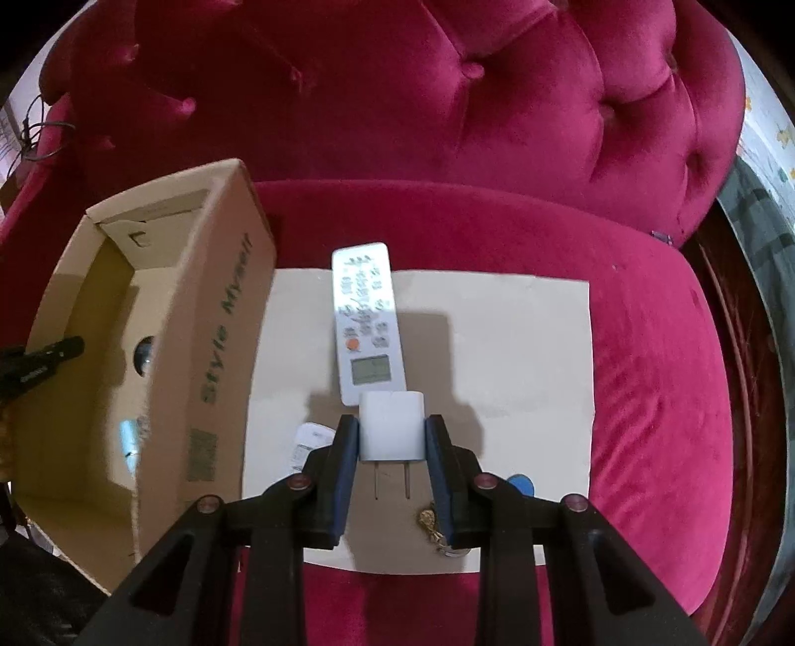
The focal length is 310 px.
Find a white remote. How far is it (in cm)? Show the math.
Location: (367, 318)
Edges: (335, 327), (397, 320)
Apparent span = √((397 − 335)² + (327 − 320)²) = 62 px
Actual span ≈ 4.7 cm
Depth = focal length × actual span ÷ apparent span = 310 × 4.7 ÷ 62 = 23.5 cm
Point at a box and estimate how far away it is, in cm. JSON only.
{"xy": [218, 348], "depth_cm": 17.6}
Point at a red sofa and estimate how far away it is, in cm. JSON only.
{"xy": [497, 124], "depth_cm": 27.0}
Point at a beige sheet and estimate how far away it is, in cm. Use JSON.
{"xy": [521, 358], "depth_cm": 23.5}
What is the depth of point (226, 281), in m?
0.182
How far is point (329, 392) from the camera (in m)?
0.230
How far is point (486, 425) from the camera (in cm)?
22.1
